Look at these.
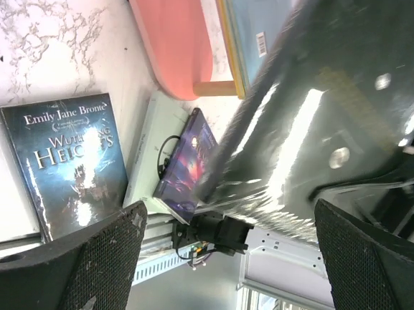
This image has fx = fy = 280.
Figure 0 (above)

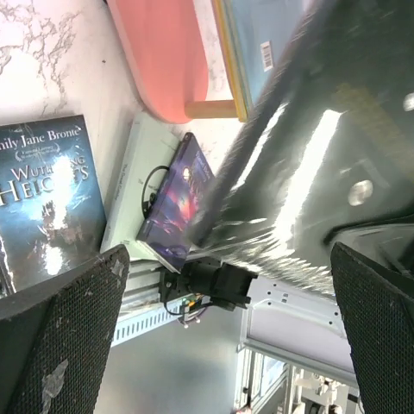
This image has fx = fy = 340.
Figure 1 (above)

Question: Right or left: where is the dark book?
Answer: Left

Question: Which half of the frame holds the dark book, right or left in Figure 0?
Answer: Left

